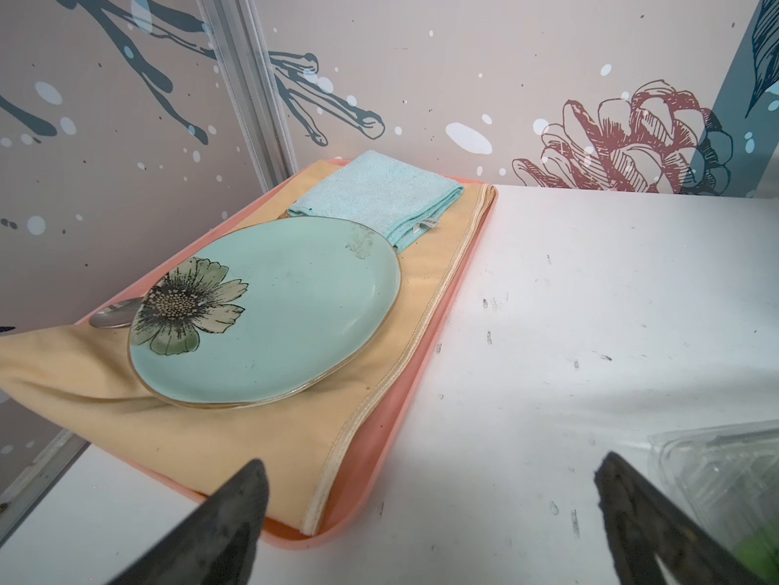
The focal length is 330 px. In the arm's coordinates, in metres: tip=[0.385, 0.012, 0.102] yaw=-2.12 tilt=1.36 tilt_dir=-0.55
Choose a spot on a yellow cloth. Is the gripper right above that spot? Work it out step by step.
Yellow cloth: pixel (64, 370)
Spot straight below the gripper: (430, 563)
Error right in the image ≈ -0.235 m
Error up in the image ≈ 0.088 m
Image right, in the arm's axes = (cos(yaw), sin(yaw)) = (cos(-2.12), sin(-2.12)) = (-0.522, -0.853)
Image up, in the arm's axes = (-sin(yaw), cos(yaw)) = (0.853, -0.522)
Move = error right × image right + error up × image up = -0.235 × (-0.522, -0.853) + 0.088 × (0.853, -0.522) = (0.198, 0.155) m
Target = tip + move = (0.385, 0.012) + (0.198, 0.155) = (0.583, 0.167) m
Length of the move = √(0.198² + 0.155²) = 0.251 m
Lined up (within 0.02 m)? 0.251 ≥ 0.02, so no
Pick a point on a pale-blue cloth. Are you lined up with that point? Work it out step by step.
Pale-blue cloth: pixel (382, 193)
Spot straight below the gripper: (430, 563)
Error right in the image ≈ -0.053 m
Error up in the image ≈ 0.312 m
Image right, in the arm's axes = (cos(yaw), sin(yaw)) = (cos(-2.12), sin(-2.12)) = (-0.522, -0.853)
Image up, in the arm's axes = (-sin(yaw), cos(yaw)) = (0.853, -0.522)
Move = error right × image right + error up × image up = -0.053 × (-0.522, -0.853) + 0.312 × (0.853, -0.522) = (0.294, -0.118) m
Target = tip + move = (0.385, 0.012) + (0.294, -0.118) = (0.679, -0.106) m
Length of the move = √(0.294² + (-0.118)²) = 0.317 m
Lined up (within 0.02 m)? 0.317 ≥ 0.02, so no
